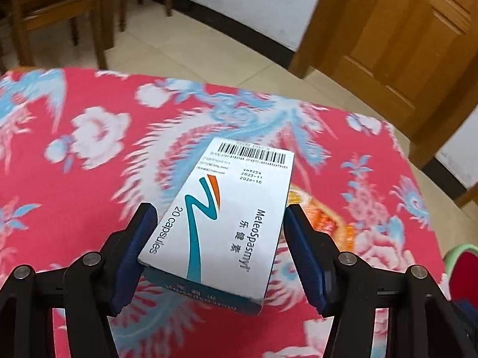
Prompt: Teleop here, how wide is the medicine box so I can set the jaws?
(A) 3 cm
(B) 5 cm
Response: (B)

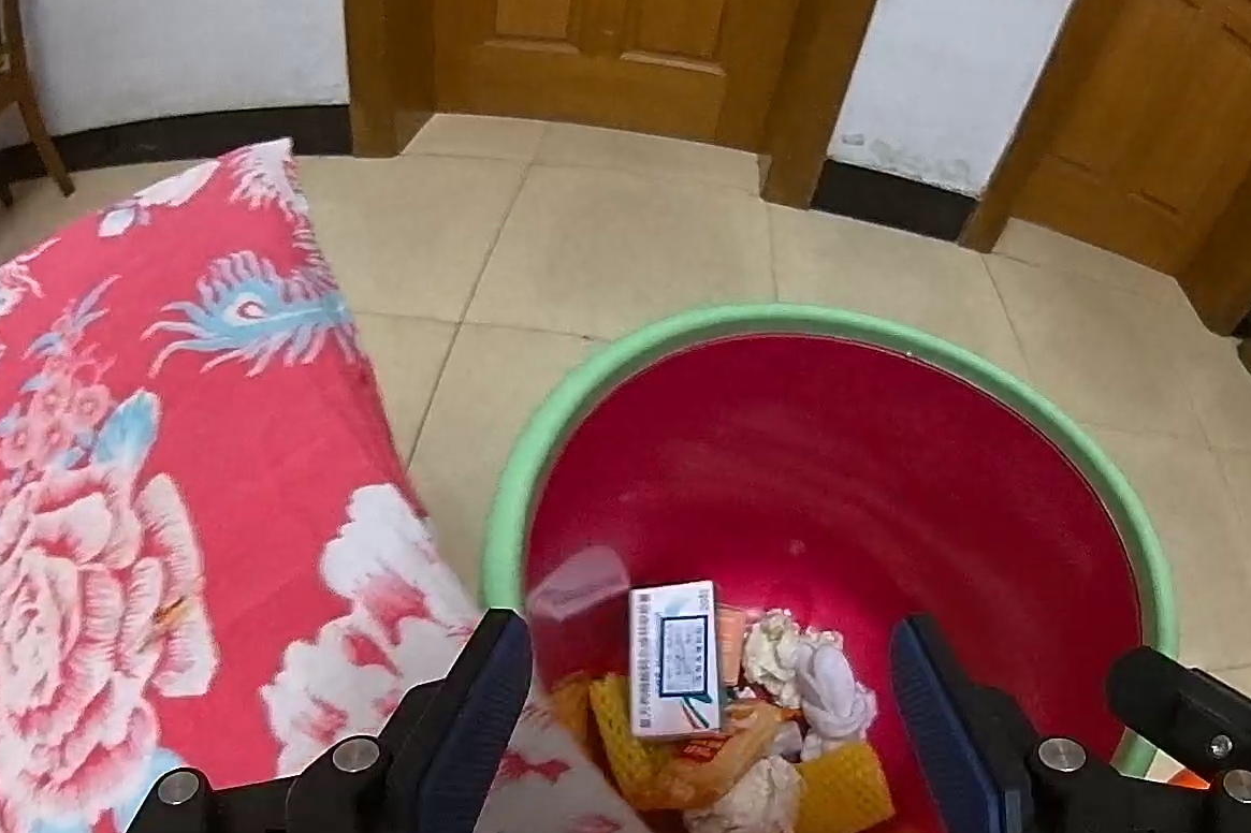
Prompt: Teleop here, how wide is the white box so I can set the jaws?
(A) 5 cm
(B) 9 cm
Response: (A)

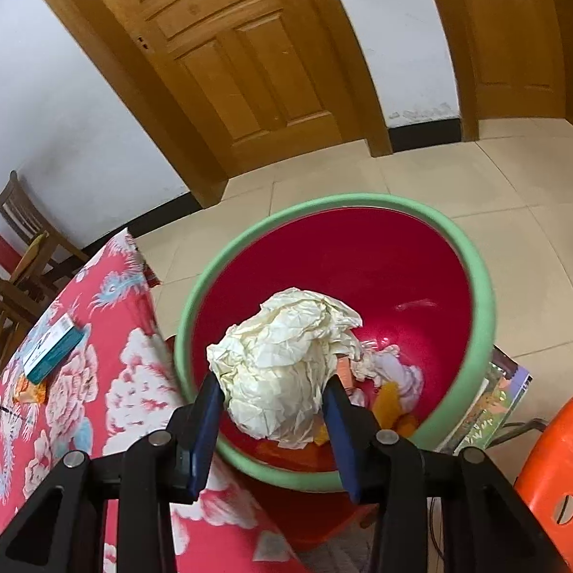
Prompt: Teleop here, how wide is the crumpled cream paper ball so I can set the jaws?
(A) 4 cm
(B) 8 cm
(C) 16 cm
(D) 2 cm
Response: (A)

